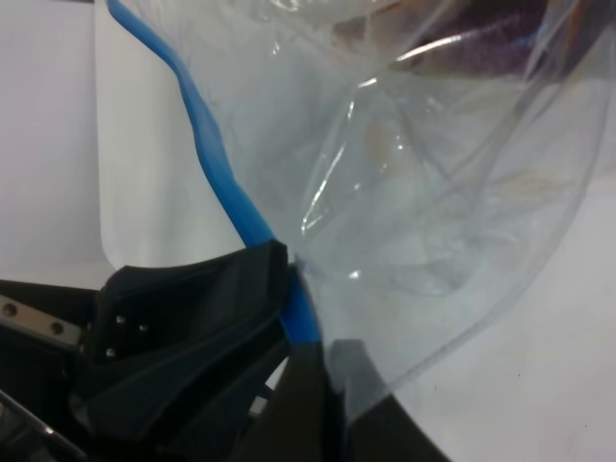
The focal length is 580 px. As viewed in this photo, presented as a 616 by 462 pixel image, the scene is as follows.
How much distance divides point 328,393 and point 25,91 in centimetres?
70.4

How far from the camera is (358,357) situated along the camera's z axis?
0.350 feet

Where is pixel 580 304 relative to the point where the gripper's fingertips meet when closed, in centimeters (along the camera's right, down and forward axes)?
(11.4, -0.1, 13.3)

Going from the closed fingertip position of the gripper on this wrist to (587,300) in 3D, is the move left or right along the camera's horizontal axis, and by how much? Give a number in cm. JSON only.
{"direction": "right", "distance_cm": 11.5}

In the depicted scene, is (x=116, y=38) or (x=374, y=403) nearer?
(x=374, y=403)

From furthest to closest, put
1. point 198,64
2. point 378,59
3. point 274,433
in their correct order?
point 198,64, point 378,59, point 274,433

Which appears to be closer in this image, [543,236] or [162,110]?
[543,236]

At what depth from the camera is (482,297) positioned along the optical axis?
0.966 feet

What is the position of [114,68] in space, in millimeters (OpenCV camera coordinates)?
(-218, -189, 665)

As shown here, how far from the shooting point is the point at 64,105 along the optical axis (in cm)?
71.9

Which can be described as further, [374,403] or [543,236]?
[543,236]

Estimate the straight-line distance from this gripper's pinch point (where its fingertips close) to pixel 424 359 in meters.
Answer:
0.220

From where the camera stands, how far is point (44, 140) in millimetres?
725

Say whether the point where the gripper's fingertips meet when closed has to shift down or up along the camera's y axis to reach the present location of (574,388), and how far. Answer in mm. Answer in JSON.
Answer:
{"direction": "down", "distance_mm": 37}

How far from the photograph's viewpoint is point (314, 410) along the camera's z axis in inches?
3.52

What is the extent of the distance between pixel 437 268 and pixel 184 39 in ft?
1.043

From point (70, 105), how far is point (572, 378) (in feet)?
2.156

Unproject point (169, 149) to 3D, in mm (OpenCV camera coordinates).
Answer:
(-133, -83, 570)

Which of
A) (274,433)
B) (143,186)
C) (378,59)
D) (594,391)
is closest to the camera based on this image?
(274,433)

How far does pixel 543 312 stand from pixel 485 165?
75 millimetres

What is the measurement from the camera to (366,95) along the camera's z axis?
1.126ft

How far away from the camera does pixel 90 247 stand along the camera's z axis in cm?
82.7

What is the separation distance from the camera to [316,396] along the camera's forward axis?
0.093 m

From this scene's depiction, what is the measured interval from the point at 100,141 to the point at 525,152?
1.943 feet

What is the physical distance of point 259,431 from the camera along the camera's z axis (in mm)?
84

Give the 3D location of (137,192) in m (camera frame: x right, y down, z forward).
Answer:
(-0.190, -0.048, 0.654)

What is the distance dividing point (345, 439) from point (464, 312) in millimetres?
227
